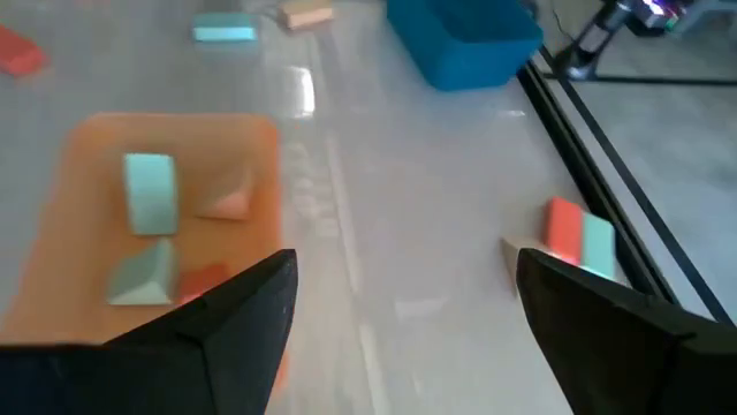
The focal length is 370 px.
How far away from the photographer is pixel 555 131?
0.413m

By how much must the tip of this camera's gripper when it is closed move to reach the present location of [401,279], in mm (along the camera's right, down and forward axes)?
(16, 38, 183)

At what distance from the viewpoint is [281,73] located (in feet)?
1.299

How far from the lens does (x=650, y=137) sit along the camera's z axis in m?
1.840

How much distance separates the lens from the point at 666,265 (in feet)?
4.633

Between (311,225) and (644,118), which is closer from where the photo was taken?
(311,225)

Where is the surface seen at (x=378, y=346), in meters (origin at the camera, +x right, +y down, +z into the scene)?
(0.007, 0.097, 0.261)

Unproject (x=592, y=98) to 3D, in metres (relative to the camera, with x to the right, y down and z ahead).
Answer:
(1.173, -0.567, 1.931)

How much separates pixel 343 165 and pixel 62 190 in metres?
0.204

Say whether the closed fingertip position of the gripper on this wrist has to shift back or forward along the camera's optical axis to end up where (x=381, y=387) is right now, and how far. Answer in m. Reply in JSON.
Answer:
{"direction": "forward", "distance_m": 0.138}

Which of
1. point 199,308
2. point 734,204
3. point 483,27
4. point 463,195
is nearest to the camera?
point 199,308

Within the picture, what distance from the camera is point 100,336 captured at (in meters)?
0.231

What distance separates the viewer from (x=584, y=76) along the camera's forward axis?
1.979 meters

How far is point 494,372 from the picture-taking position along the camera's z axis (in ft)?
0.872

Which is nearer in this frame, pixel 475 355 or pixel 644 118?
pixel 475 355

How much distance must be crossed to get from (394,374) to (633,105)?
2313 millimetres

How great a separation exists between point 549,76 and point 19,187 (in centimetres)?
218.8

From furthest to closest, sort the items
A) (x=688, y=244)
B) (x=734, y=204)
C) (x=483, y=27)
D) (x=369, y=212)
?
(x=734, y=204) → (x=688, y=244) → (x=483, y=27) → (x=369, y=212)

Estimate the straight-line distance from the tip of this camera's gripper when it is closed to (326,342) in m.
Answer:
0.169

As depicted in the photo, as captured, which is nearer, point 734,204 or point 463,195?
point 463,195

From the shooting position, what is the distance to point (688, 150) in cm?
184.6

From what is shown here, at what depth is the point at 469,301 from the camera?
11.53 inches

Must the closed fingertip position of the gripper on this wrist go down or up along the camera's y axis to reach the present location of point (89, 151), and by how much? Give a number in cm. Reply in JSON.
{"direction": "up", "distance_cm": 5.5}

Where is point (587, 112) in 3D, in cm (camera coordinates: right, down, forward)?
(110.5, -47.6, 185.8)

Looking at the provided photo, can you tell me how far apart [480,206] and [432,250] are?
72mm

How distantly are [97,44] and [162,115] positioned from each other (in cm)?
20.2

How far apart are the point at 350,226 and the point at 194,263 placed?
0.397 feet
